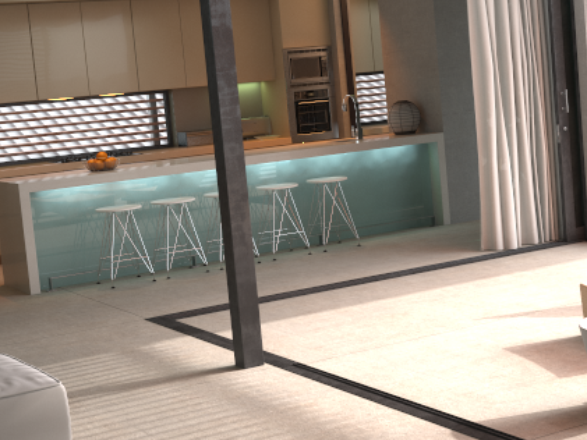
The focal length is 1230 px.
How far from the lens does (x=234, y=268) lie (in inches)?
267

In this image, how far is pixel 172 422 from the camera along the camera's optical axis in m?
5.93

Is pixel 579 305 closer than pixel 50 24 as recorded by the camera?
Yes

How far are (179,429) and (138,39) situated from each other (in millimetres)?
7588

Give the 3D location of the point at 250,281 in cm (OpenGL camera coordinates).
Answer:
(-23, -34, -682)

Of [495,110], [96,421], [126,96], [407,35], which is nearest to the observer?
[96,421]

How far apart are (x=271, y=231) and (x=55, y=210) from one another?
1.82 meters

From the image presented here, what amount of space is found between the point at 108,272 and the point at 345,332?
349 cm

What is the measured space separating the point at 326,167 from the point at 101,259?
2293mm

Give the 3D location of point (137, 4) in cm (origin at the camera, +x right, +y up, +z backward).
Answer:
(-159, 221, -1274)

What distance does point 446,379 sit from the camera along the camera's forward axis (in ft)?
20.6

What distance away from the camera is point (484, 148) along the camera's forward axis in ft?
32.9

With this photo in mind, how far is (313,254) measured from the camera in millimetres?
10861

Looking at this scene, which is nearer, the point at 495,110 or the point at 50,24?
the point at 495,110

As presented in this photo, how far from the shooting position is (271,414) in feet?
19.3

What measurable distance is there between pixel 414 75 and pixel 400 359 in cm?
586

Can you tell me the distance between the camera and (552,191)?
33.7ft

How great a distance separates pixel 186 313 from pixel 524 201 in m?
3.18

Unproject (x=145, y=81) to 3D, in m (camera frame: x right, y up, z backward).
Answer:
(-1.51, 1.43, -12.83)

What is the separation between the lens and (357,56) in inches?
550

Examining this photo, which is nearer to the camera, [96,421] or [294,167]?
[96,421]

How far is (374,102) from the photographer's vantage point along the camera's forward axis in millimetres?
14752

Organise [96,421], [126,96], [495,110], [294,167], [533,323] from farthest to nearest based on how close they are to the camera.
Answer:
[126,96]
[294,167]
[495,110]
[533,323]
[96,421]
